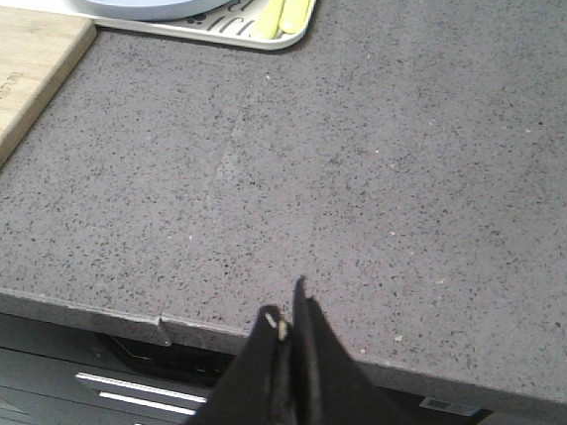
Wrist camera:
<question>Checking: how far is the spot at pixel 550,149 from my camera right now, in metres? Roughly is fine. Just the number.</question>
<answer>0.37</answer>
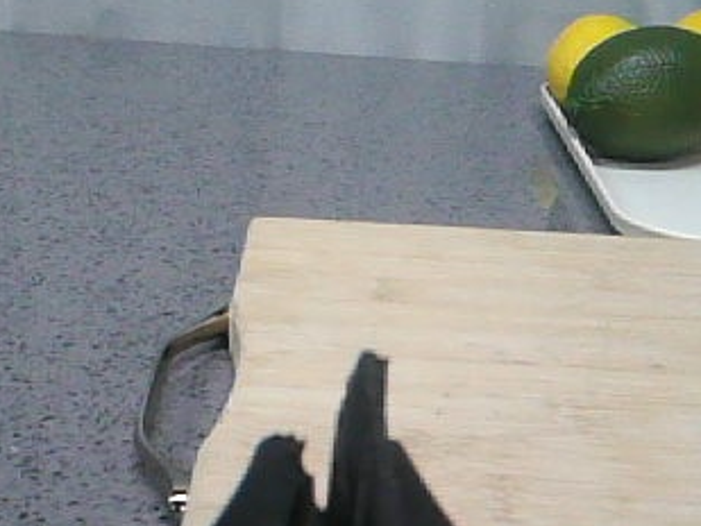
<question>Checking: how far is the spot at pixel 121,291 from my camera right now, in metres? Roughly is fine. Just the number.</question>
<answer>0.38</answer>
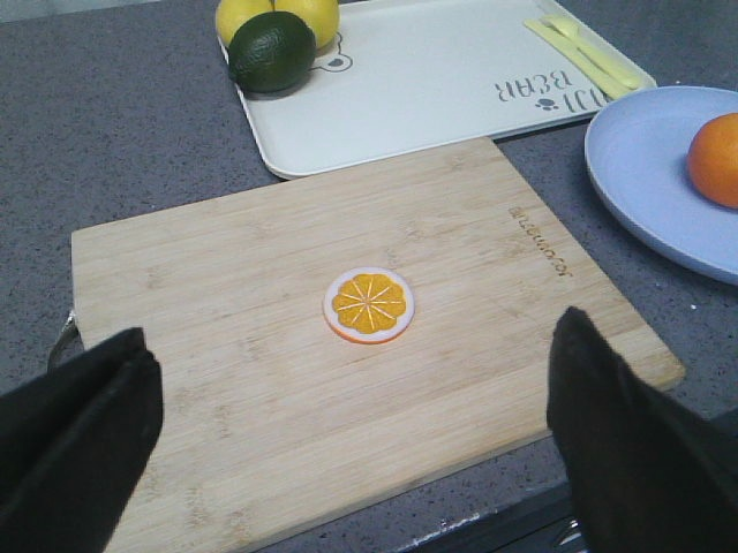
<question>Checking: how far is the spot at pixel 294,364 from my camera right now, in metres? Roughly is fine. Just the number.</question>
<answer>0.33</answer>
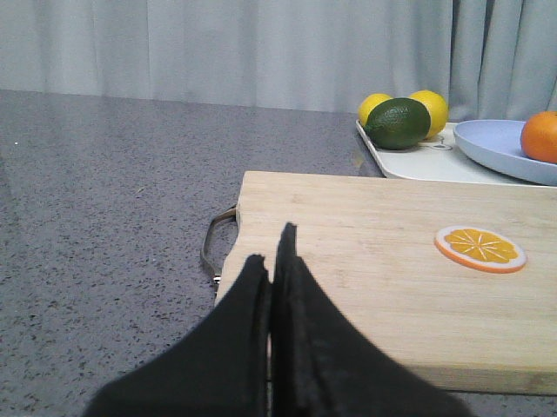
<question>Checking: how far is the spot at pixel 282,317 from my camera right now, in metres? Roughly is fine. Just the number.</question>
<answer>0.10</answer>
